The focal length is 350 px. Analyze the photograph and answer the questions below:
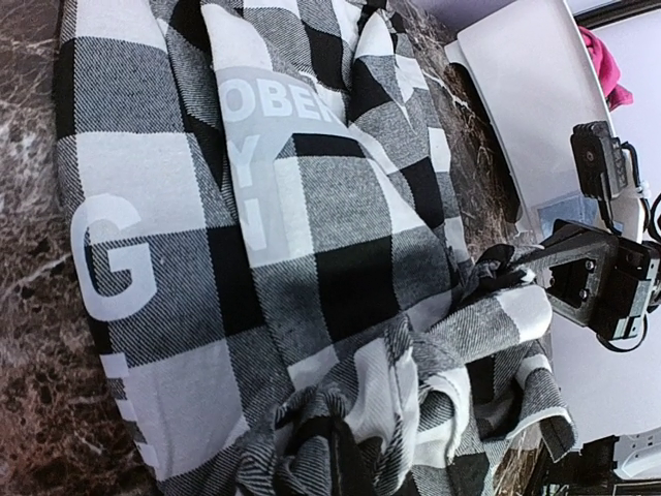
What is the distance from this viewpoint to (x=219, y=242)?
10.9 centimetres

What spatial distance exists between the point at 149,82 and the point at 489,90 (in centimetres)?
41.3

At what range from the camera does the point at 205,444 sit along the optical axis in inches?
3.63

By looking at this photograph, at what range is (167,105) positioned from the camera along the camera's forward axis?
0.103 meters

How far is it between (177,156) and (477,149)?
37.5 cm

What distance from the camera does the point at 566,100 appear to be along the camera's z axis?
1.037ft

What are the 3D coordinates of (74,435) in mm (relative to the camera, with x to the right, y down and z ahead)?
(-77, 58, 81)

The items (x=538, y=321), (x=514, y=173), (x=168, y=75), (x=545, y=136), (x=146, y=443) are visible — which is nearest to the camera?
(x=146, y=443)

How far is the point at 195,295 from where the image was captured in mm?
101

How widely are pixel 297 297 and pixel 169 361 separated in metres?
0.049

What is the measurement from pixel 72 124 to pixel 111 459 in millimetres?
105

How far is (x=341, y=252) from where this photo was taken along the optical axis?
0.429 ft

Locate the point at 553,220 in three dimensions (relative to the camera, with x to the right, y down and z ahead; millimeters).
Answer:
(285, -35, 372)

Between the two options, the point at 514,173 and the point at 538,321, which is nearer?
the point at 538,321

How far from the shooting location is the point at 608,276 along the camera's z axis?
193 millimetres

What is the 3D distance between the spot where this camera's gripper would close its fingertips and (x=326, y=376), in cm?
2.2

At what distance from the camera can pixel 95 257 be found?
8.4cm

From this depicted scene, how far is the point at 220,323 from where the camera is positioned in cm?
10.5

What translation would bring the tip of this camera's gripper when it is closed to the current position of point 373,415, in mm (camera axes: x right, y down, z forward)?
(12, -6, 1)

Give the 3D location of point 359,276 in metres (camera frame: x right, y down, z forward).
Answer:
(0.015, 0.010, 0.136)

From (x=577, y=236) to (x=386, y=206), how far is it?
0.164 m

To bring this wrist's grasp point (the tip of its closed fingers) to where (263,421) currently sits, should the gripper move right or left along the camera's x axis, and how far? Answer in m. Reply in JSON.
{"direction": "left", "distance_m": 0.021}

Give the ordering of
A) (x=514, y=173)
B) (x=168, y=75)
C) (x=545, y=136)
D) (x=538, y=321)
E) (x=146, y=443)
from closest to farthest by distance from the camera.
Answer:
1. (x=146, y=443)
2. (x=168, y=75)
3. (x=538, y=321)
4. (x=545, y=136)
5. (x=514, y=173)

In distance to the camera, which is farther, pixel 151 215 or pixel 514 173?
pixel 514 173

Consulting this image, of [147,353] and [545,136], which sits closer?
[147,353]

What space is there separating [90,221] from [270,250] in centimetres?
5.8

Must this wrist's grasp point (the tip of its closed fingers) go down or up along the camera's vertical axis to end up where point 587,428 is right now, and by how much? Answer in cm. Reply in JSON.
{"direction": "down", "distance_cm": 35.4}
